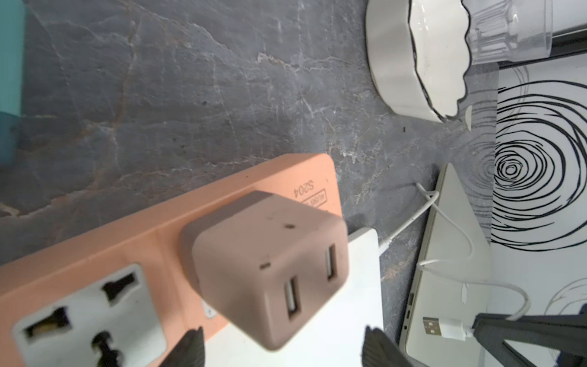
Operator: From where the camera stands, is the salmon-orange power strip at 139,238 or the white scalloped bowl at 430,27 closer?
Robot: the salmon-orange power strip
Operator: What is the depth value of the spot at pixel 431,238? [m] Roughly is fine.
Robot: approximately 0.33 metres
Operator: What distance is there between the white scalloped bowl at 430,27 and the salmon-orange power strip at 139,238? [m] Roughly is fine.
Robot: approximately 0.33 metres
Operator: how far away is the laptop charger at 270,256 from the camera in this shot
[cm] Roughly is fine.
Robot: approximately 8 centimetres
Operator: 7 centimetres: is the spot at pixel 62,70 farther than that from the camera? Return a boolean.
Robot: true
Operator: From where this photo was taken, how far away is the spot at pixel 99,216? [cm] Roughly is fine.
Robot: approximately 11 centimetres
